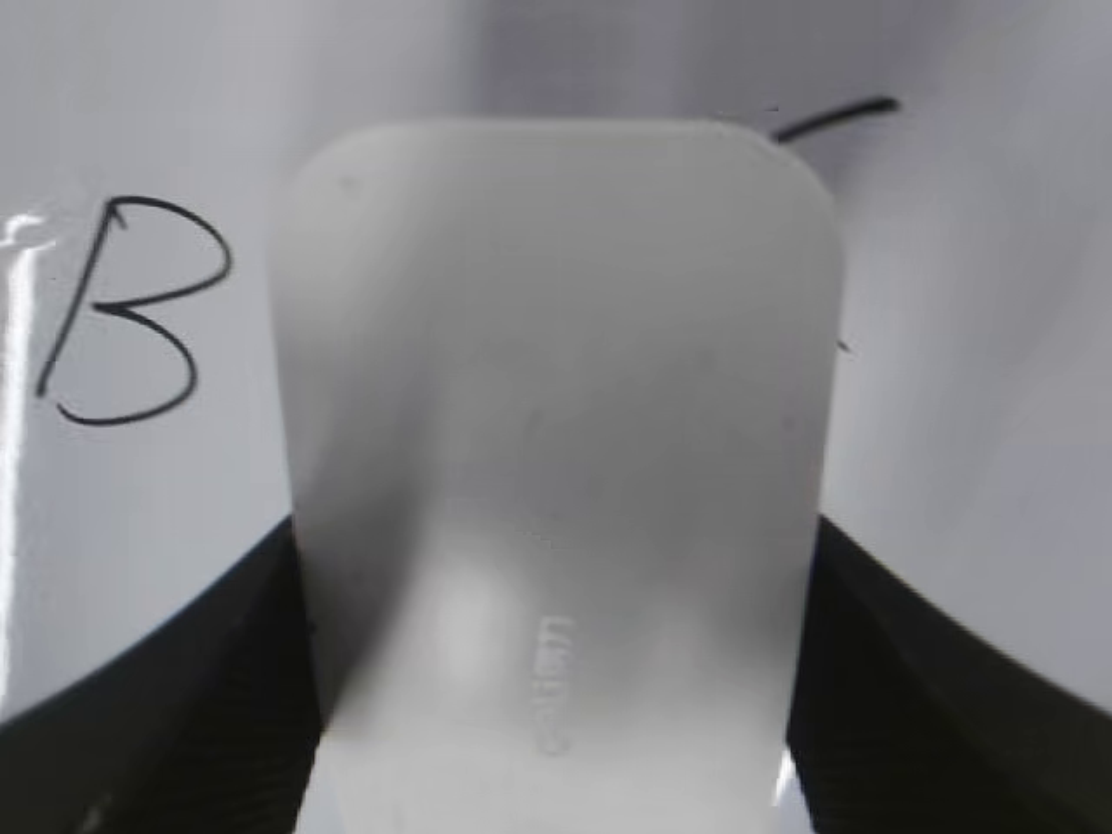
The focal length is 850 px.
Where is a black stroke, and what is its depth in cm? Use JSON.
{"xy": [834, 119], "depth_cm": 17.0}
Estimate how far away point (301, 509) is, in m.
0.103
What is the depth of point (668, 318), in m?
0.093
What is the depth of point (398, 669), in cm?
10.9
